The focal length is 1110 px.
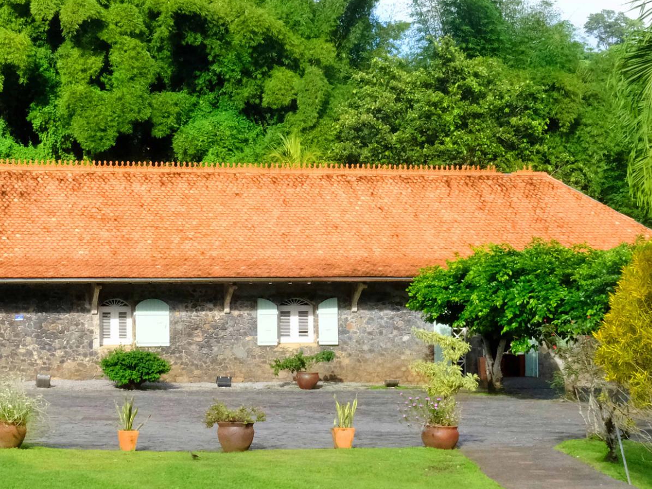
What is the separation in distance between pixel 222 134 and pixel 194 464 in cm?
2364

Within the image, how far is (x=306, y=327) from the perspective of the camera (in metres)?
23.5

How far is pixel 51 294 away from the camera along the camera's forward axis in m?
22.3

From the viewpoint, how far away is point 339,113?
113 feet

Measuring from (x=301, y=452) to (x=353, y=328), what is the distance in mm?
10084

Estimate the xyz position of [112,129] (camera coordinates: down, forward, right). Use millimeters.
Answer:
(-3470, 33349, -6457)

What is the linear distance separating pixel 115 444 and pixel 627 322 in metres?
6.55

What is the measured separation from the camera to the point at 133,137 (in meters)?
35.5

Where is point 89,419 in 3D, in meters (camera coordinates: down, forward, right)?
(2.66, 16.70, -3.59)

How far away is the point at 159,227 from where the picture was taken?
79.8 ft

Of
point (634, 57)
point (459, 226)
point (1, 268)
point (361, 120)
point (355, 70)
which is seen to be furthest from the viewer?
point (355, 70)

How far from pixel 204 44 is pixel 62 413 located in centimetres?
2078

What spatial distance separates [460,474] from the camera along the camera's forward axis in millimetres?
12482

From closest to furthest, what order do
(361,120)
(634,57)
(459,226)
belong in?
1. (634,57)
2. (459,226)
3. (361,120)

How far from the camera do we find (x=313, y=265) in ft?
76.6

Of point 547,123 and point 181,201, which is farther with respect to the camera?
point 547,123

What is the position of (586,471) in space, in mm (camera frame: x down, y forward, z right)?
(2606, 13003, 2988)

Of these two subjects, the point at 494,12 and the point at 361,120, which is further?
the point at 494,12

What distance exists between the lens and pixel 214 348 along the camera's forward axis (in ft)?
75.4

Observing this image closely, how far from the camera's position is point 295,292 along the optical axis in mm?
23363

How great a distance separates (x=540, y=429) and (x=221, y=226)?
10282 mm

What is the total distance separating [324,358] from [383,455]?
952 cm
